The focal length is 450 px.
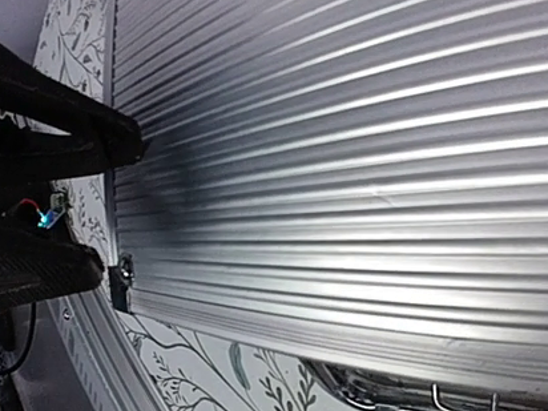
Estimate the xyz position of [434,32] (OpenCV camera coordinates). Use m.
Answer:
(0.023, -0.026, 0.060)

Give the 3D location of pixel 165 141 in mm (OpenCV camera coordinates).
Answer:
(-28, -17, 115)

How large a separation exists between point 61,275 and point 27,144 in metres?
0.059

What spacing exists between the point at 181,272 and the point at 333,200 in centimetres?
5.3

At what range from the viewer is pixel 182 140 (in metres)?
0.109

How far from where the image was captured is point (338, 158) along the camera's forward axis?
74 mm

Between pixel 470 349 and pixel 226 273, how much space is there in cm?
5.6

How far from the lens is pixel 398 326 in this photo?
6.7cm

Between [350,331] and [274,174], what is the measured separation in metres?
0.032

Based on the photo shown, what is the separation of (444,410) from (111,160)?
0.124 metres

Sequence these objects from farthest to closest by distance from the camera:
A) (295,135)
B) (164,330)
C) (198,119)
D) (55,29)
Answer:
(55,29), (164,330), (198,119), (295,135)

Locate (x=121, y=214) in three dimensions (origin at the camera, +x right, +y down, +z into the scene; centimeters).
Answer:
(-4.8, 0.3, 13.7)

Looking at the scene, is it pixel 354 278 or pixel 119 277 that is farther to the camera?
pixel 119 277

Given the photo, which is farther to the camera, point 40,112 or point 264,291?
point 40,112

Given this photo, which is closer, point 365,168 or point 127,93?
point 365,168

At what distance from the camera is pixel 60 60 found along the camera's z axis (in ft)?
1.284

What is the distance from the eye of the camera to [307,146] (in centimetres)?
7.9

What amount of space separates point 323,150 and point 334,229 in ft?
0.044

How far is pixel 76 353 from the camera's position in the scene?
0.374 m

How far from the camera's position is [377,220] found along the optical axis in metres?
0.069

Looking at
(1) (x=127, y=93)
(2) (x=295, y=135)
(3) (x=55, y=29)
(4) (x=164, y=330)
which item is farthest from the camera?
(3) (x=55, y=29)

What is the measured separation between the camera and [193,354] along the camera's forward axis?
22.7cm

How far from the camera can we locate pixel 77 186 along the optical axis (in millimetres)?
347
